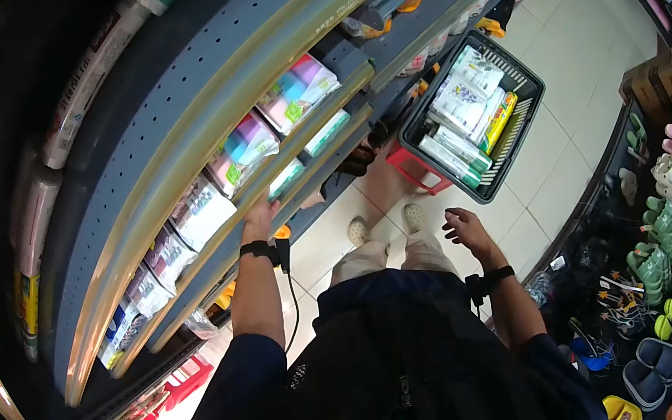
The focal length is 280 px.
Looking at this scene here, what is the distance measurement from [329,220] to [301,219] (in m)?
0.181

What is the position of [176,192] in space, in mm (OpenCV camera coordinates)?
(-161, -15, 244)

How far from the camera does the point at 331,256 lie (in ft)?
4.830

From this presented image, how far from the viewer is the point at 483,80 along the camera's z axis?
694 millimetres

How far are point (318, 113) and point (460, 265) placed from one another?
2.921 ft

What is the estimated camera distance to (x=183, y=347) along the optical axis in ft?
3.064

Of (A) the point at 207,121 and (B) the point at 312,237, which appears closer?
(A) the point at 207,121

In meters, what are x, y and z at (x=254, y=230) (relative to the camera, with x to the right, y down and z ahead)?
(-0.166, 0.044, 0.545)

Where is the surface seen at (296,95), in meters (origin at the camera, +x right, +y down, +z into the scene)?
(-0.063, -0.181, 0.407)

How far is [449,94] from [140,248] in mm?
817

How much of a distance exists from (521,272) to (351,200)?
1.158m

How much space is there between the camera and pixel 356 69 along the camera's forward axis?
1.375 feet

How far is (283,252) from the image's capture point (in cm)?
55.2

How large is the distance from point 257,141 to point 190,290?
0.548 metres

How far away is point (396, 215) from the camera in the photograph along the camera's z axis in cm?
144.8

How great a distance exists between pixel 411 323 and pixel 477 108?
0.680m

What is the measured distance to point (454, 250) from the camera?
3.810 ft

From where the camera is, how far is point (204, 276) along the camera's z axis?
690 millimetres

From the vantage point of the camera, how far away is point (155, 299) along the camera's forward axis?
469mm
